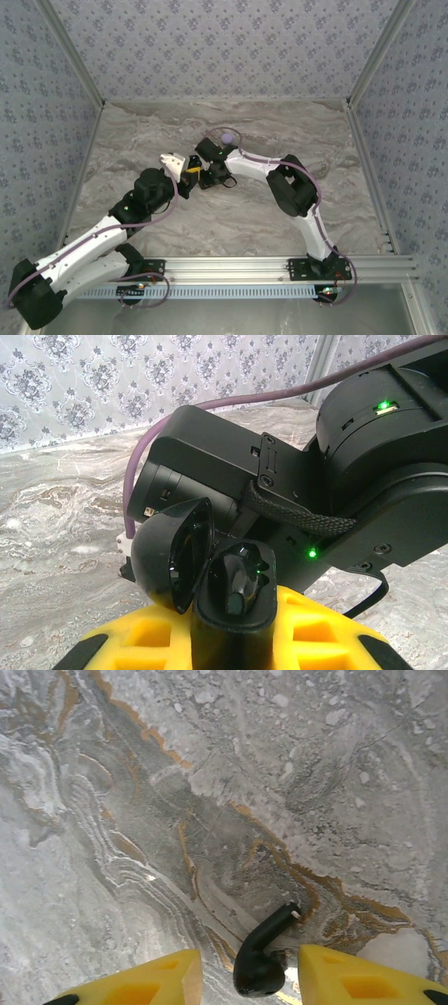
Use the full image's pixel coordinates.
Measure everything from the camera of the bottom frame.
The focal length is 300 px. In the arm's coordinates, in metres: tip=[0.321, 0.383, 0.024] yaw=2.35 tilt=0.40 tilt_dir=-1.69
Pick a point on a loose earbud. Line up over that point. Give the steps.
Loose earbud: at (256, 969)
Going straight down, the gripper lands at: (249, 960)
Error right in the picture ≈ 0.004 m
Error up in the picture ≈ -0.002 m
Picture right, in the arm's axes = (cos(yaw), sin(yaw)) = (cos(2.35), sin(2.35)) = (-0.703, 0.711)
Picture up, in the arm's axes = (-sin(yaw), cos(yaw)) = (-0.711, -0.703)
Move = error right × picture right + error up × picture up = 0.004 × (-0.703, 0.711) + (-0.002) × (-0.711, -0.703) = (-0.001, 0.004) m
Goal = tip + move = (0.321, 0.383) + (-0.001, 0.004) = (0.320, 0.387) m
Distance to move = √((-0.001)² + 0.004²) = 0.004 m
Lined up before the move (within 0.02 m)? 0.004 < 0.02, so yes
